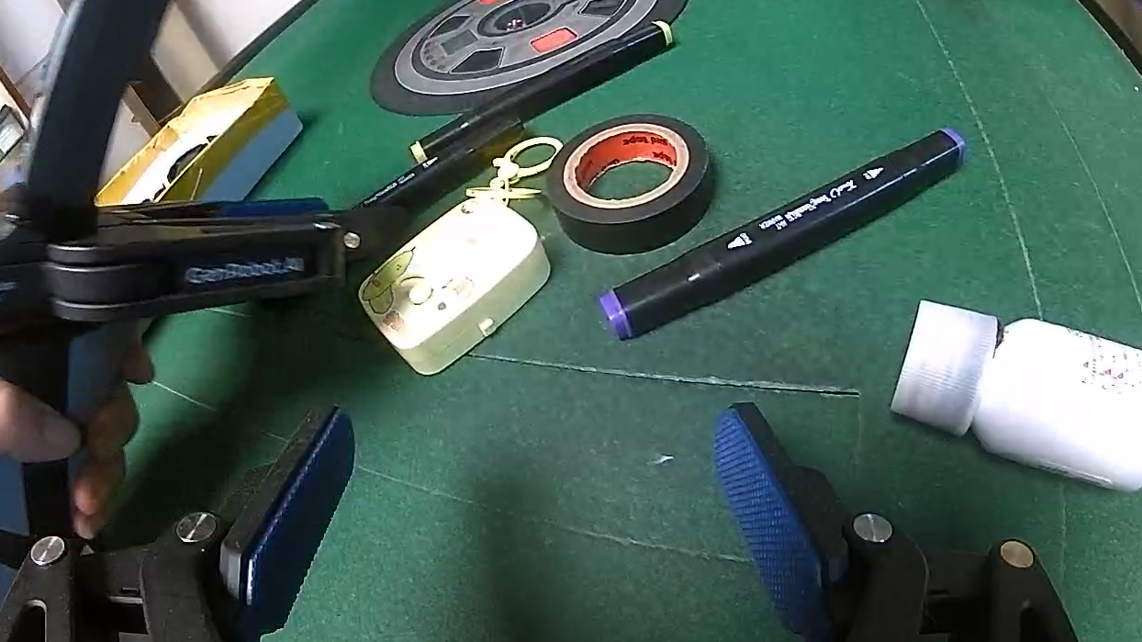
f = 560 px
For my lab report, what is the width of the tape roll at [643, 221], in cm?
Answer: Somewhere near 5.5 cm.
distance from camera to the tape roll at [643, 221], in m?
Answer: Around 0.170 m.
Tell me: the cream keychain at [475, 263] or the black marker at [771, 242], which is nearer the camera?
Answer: The black marker.
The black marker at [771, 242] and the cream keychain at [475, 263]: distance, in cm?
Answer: approx 8.8 cm
